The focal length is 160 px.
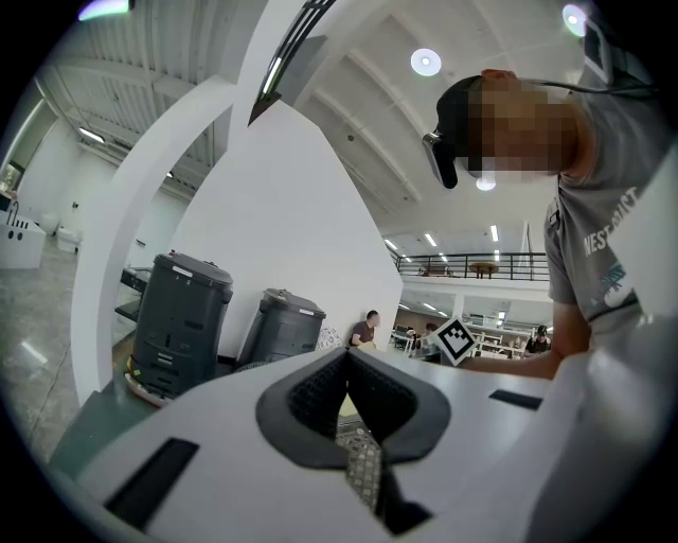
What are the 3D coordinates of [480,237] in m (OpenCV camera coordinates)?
(5.853, -1.387, 5.381)

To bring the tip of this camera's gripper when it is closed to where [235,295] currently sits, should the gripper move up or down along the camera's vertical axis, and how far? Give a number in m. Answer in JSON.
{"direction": "down", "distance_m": 0.222}

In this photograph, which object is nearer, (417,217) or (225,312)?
(225,312)

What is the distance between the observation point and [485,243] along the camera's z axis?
17.984 feet

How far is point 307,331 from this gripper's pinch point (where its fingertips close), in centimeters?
129.8

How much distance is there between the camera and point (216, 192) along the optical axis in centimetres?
138.3

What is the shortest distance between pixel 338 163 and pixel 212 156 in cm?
185.6

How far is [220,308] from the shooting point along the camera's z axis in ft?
3.039

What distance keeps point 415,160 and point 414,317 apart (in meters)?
6.718

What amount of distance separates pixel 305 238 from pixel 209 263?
45.36 inches

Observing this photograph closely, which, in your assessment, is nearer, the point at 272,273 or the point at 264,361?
the point at 264,361

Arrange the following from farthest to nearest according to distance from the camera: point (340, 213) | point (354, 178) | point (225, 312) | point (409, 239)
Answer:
1. point (409, 239)
2. point (354, 178)
3. point (340, 213)
4. point (225, 312)

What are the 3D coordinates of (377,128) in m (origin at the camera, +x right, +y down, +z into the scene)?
(1.101, -4.185, 3.769)

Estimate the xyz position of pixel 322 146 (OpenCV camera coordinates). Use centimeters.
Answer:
(-27.9, -193.3, 214.1)

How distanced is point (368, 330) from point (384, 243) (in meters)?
1.648

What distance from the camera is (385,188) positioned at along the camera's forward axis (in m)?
5.842

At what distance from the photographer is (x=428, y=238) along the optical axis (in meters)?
6.944

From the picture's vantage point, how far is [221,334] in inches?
57.91

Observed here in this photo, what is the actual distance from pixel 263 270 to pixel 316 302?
0.814 metres

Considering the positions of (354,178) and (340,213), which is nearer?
(340,213)

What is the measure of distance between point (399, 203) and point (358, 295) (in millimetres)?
5417

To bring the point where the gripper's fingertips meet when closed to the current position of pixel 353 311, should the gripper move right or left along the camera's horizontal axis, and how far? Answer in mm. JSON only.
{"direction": "right", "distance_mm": 200}

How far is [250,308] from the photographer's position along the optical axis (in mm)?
1656

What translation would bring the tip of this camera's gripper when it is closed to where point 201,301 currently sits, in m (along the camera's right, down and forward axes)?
(-0.847, 0.138, 0.674)

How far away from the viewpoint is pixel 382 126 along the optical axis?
3.651m

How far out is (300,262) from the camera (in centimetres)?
199.9

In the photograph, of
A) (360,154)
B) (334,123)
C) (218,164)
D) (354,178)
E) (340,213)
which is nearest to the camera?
(218,164)
